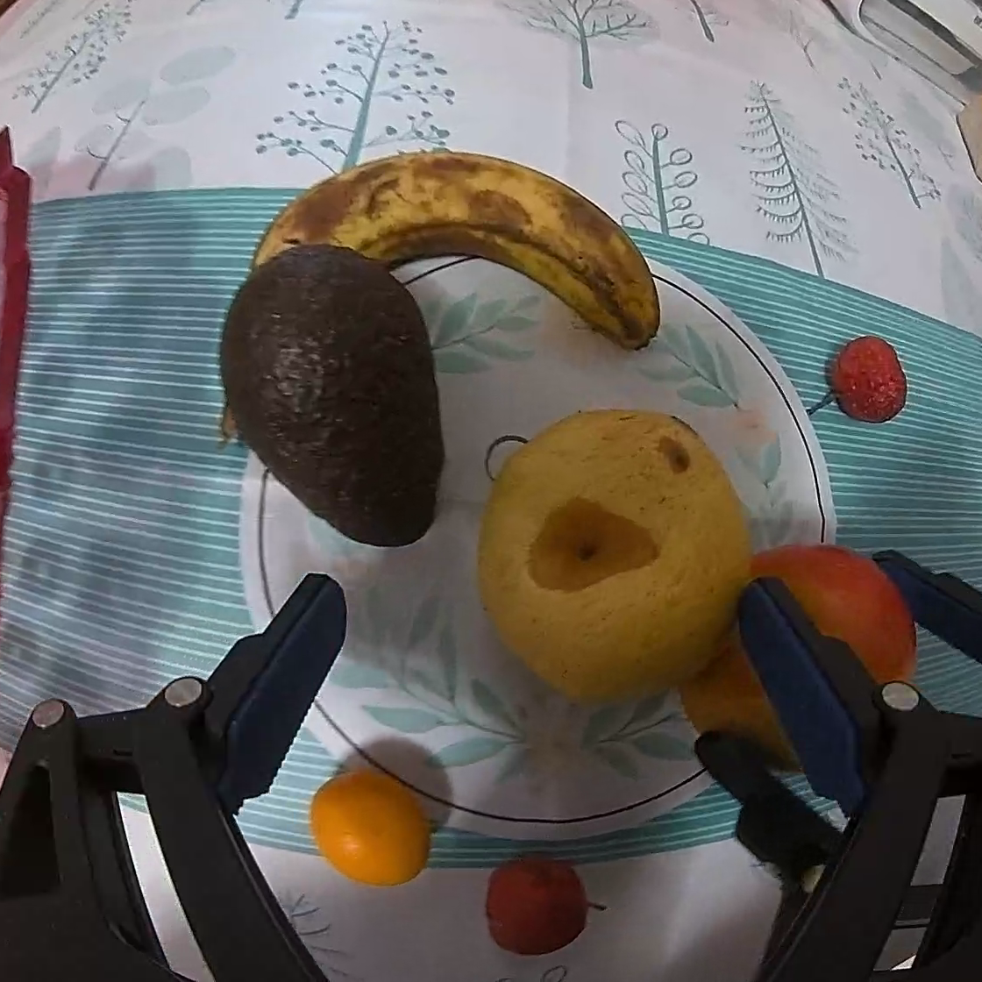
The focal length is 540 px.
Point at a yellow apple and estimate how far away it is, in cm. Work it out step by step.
Position in the image: (614, 551)
Edge pixels: (479, 556), (748, 556)
Span in the image = 748 - 479 = 269 px
True span ≈ 6.2 cm
Depth = focal length × true span / span in the image = 540 × 6.2 / 269 = 12.4 cm
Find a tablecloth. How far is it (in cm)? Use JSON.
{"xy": [452, 17], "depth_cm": 22.3}
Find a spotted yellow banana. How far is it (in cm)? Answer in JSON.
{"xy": [468, 228], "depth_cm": 16.1}
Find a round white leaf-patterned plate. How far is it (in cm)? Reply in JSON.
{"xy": [788, 402], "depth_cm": 19.3}
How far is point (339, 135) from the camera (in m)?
0.19
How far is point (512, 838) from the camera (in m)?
0.13
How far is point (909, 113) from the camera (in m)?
0.30
